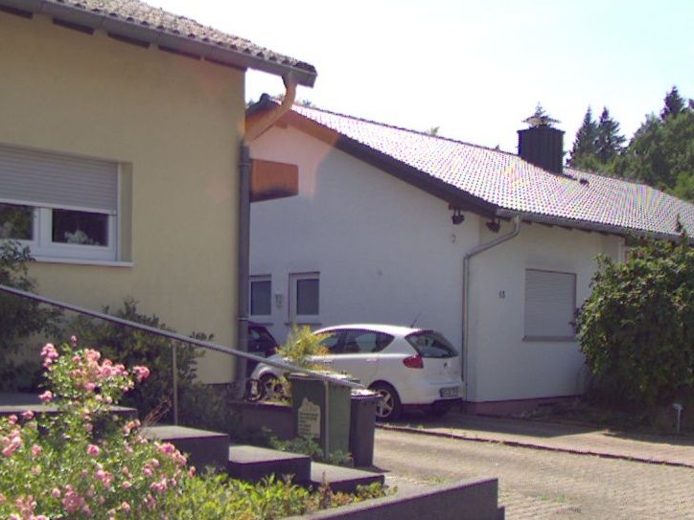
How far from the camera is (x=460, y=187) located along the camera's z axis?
17.2 metres

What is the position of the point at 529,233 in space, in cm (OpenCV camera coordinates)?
(341, -46, 1888)

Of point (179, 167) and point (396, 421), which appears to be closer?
point (179, 167)

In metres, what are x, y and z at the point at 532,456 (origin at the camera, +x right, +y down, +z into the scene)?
(2.29, 2.37, 12.17)

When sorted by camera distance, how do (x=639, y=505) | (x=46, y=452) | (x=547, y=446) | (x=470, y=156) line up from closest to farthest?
1. (x=46, y=452)
2. (x=639, y=505)
3. (x=547, y=446)
4. (x=470, y=156)

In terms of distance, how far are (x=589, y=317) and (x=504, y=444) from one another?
4.19 metres

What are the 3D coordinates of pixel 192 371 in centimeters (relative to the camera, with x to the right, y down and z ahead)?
(-158, 109, 953)

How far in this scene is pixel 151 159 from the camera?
9.27 meters

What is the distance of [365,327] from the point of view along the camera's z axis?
1652cm

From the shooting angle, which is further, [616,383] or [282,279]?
[282,279]

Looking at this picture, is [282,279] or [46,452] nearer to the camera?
[46,452]

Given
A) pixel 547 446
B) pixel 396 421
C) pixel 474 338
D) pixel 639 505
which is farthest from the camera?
pixel 474 338

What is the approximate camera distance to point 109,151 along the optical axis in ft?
29.1

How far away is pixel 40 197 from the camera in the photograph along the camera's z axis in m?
8.48

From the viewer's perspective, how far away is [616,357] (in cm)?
1652

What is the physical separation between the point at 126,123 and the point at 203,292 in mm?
1837

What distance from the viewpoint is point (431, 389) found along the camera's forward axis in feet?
51.8

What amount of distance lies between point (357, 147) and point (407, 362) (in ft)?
16.5

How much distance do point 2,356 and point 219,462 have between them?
2.83 m

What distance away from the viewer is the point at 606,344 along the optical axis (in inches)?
628

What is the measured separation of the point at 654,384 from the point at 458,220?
14.0 ft

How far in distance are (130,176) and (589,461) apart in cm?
654

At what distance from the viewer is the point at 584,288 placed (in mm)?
20335
